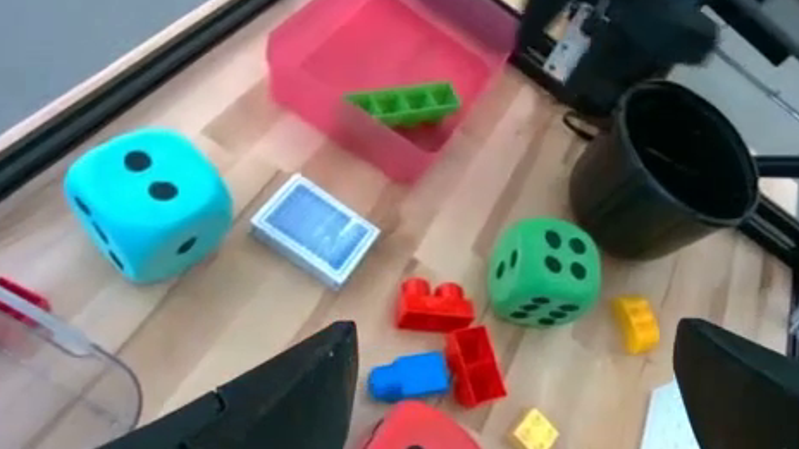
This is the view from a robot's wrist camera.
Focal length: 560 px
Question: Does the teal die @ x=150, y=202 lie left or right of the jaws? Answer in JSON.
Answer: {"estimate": "left"}

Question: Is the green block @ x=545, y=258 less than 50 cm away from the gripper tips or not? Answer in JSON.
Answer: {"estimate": true}

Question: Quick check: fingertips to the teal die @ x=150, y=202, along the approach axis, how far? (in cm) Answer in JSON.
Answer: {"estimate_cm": 25.8}

